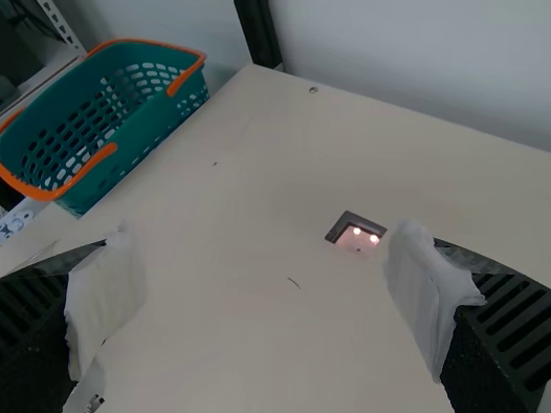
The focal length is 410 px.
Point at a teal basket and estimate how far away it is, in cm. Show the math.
Position in the image: (152, 146)
Endpoints: (20, 191), (175, 47)
Size in the image = sqrt((175 - 20)^2 + (191 - 47)^2) = 212 px
Physical size: about 38.4 cm
Depth = focal length * physical size / size in the image = 410 * 38.4 / 212 = 74.3 cm
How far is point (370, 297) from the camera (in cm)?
47.3
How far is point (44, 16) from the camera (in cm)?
111.0
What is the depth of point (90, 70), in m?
0.802
